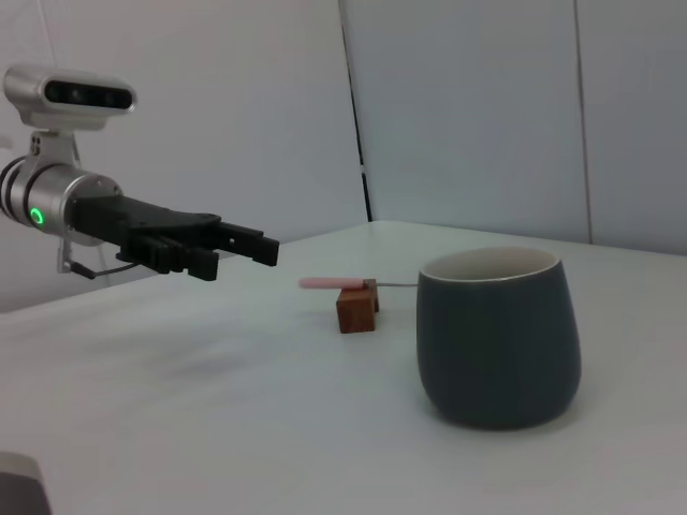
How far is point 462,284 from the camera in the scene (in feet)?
1.125

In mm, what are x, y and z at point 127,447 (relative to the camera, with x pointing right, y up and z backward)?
(-138, -117, -405)

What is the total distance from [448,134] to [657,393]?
1.813 ft

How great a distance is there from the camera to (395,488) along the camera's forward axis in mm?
323

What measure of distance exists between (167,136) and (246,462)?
2.076 feet

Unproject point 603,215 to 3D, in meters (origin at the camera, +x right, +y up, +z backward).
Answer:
(0.277, 0.048, -0.717)

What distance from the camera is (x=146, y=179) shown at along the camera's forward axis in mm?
894

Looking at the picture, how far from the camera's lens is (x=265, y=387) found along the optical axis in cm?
46.4

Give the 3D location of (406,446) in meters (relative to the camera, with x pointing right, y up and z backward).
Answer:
(0.031, -0.104, -0.360)

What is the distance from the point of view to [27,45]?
81.0 cm

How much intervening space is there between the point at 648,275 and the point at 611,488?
0.344m

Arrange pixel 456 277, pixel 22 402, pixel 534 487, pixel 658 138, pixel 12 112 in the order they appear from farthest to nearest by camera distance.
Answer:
1. pixel 12 112
2. pixel 658 138
3. pixel 22 402
4. pixel 456 277
5. pixel 534 487

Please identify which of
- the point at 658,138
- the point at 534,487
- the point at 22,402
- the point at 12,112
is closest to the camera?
the point at 534,487

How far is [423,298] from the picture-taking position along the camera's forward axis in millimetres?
370

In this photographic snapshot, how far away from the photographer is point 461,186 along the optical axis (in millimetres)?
884

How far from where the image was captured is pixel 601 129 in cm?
69.1

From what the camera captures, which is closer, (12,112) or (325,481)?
(325,481)

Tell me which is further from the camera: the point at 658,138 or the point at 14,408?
the point at 658,138

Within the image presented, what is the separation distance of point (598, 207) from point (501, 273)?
367 millimetres

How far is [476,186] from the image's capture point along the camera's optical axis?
0.860 meters

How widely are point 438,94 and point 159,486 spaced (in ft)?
2.147

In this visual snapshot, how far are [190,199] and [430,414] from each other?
2.048 feet
